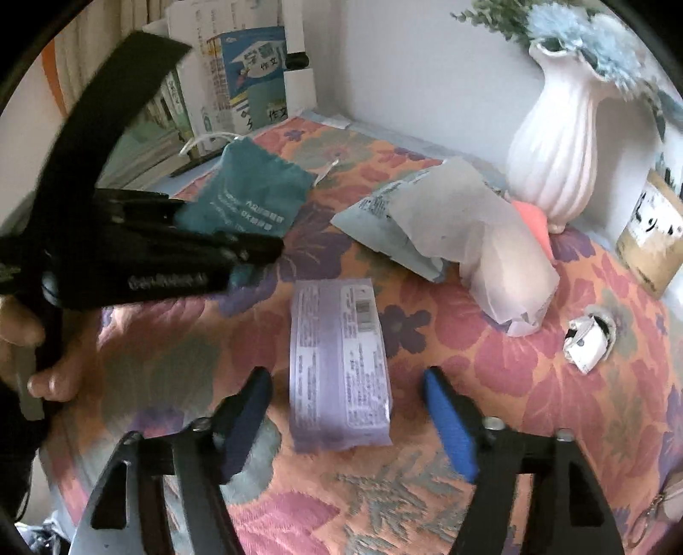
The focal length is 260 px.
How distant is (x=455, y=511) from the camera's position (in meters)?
0.080

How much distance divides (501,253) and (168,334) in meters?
0.199

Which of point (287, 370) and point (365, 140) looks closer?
point (287, 370)

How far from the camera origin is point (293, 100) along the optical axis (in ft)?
1.041

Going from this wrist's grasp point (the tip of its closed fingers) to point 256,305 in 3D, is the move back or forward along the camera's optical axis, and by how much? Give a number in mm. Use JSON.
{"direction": "forward", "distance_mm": 20}

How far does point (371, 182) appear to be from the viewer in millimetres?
229

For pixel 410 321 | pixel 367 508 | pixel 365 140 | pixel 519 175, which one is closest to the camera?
pixel 367 508

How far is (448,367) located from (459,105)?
0.333m

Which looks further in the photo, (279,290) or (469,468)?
(279,290)

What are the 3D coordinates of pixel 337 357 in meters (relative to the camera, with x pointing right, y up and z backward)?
(-0.003, -0.022, -0.108)

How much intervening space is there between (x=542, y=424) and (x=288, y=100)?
482 mm

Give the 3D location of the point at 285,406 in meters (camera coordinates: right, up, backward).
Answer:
(-0.028, -0.048, -0.114)

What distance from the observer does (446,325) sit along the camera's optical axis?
137 millimetres

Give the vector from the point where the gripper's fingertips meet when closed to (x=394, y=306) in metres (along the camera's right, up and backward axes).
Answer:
(0.027, 0.035, -0.017)

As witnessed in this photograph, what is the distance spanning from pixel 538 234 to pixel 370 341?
155 millimetres

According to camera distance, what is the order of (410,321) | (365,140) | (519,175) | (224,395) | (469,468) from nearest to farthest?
(469,468) < (224,395) < (410,321) < (519,175) < (365,140)

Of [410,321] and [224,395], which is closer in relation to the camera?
[224,395]

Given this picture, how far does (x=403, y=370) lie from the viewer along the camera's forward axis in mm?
124

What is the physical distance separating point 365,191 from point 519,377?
0.618 ft

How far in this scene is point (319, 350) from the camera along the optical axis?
0.110 m

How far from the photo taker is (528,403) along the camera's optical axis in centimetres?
10.6

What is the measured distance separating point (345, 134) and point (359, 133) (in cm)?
1.9

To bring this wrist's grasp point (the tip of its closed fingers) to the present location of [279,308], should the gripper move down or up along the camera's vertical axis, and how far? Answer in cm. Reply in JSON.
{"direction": "up", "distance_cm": 3.3}

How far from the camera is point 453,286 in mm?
153

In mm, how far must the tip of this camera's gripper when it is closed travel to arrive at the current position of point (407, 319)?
45

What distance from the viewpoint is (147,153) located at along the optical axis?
0.936ft

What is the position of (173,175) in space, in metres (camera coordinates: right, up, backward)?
(-0.267, 0.200, -0.314)
